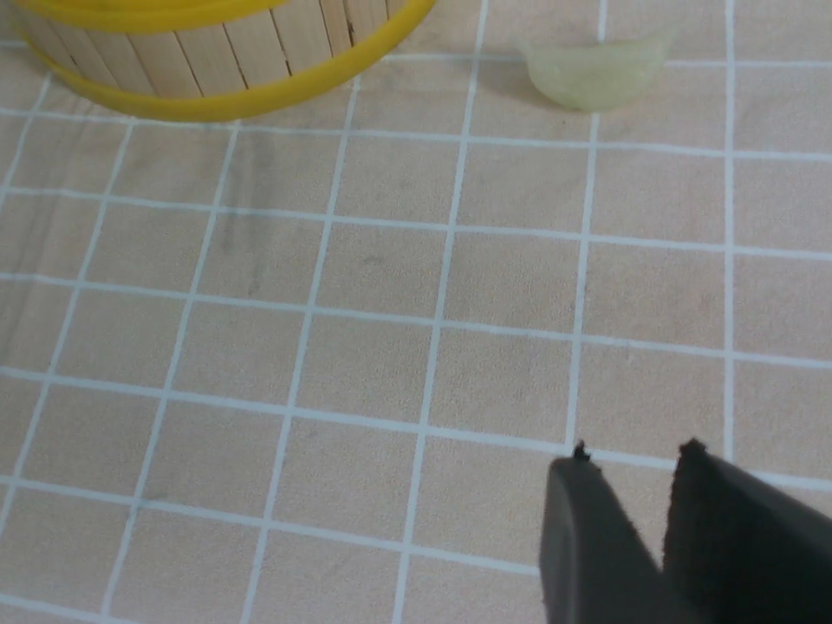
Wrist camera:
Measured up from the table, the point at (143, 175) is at 0 millimeters.
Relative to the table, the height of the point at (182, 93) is 16 millimeters.
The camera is 270 millimeters above the table.
